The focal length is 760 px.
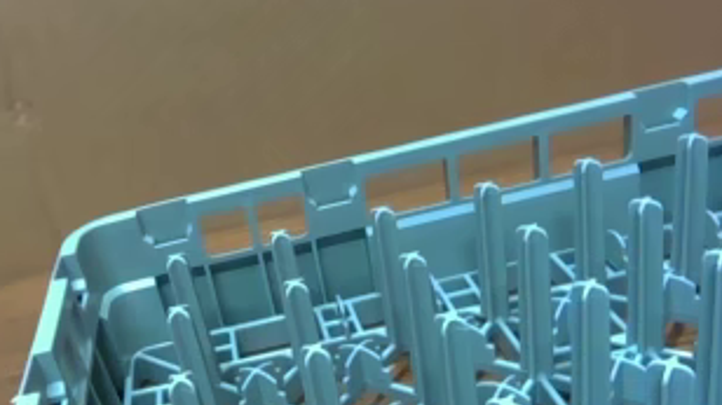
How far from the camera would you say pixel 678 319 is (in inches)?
16.40

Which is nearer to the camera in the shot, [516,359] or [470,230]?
[516,359]

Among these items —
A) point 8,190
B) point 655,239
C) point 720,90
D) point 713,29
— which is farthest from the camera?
point 713,29

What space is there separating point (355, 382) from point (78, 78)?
32.6cm

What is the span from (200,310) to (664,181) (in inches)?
10.48

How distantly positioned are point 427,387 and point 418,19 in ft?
1.031

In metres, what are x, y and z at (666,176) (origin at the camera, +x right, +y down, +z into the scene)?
(0.165, -0.013, 0.457)

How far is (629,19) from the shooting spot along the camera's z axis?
24.77 inches

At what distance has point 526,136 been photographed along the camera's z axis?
0.444 m

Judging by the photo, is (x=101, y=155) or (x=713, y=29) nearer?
(x=101, y=155)

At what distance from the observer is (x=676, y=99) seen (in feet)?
1.455

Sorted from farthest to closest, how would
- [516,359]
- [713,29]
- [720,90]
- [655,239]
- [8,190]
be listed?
1. [713,29]
2. [8,190]
3. [720,90]
4. [516,359]
5. [655,239]

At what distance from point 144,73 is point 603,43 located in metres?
0.352

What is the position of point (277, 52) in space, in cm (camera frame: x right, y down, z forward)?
(-6.5, -11.3, 58.1)

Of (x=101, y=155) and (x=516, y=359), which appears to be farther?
(x=101, y=155)

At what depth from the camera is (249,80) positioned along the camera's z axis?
585 mm

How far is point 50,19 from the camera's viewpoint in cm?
53.7

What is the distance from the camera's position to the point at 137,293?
0.415 meters

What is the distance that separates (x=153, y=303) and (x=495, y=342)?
0.189 meters

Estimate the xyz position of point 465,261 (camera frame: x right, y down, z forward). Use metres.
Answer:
(0.057, 0.034, 0.453)

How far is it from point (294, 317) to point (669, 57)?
0.406 metres

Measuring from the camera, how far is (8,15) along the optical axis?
1.735 feet

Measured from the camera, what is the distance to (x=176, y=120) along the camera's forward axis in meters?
0.584
